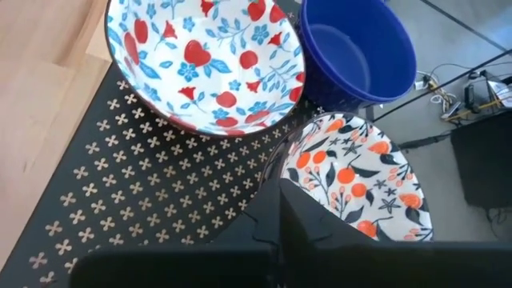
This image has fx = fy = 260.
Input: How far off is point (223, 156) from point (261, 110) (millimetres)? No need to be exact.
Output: Best guess: 44 millimeters.
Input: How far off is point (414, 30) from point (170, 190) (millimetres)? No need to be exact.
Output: Best guess: 2959 millimeters.
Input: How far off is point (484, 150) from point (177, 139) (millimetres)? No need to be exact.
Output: Best guess: 2653 millimeters.
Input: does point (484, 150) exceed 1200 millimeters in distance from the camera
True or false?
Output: true
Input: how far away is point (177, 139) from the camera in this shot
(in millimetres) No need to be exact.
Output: About 180 millimeters.
